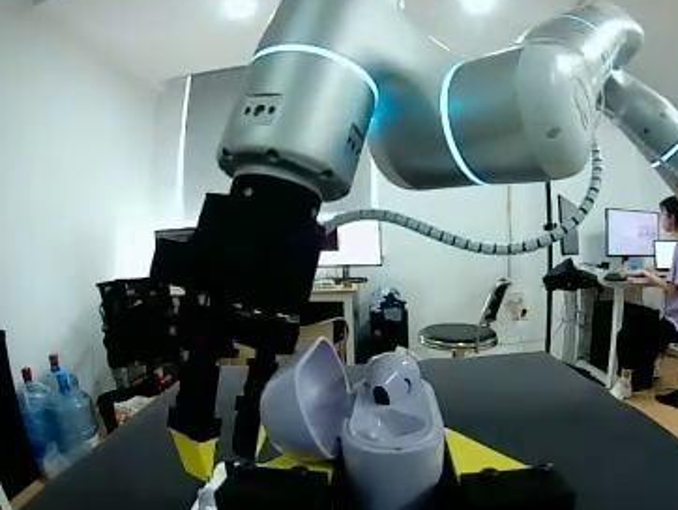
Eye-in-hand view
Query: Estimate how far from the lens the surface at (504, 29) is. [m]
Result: About 2.33 meters.
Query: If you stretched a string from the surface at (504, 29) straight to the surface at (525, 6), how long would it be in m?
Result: About 0.32 meters.
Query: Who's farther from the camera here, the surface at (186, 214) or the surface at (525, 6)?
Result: The surface at (186, 214).
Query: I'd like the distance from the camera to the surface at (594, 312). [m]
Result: About 2.25 meters.
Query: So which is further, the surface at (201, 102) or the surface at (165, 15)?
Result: The surface at (201, 102).
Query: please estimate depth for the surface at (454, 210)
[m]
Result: About 2.89 meters.
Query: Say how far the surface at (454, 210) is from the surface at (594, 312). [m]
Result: About 1.28 meters.
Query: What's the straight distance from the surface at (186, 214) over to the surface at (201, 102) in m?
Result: About 0.96 meters.
